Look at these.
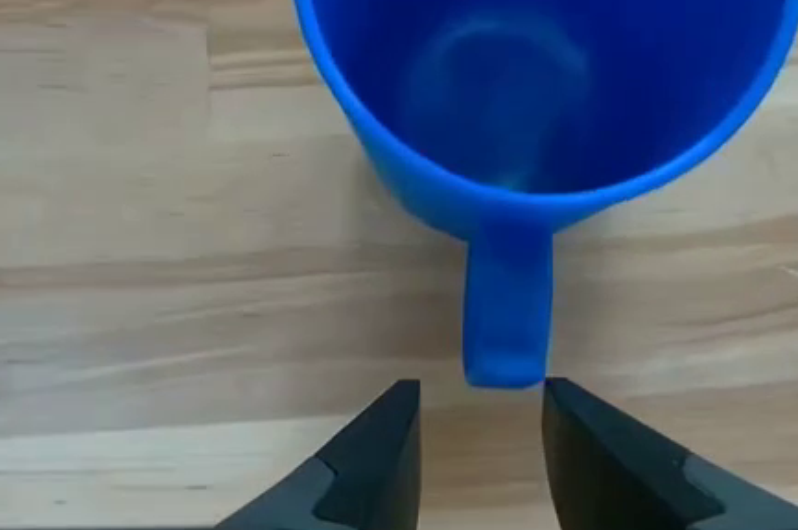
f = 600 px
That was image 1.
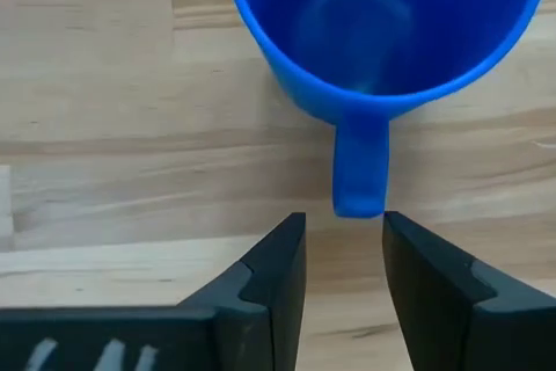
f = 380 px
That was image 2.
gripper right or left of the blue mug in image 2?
left

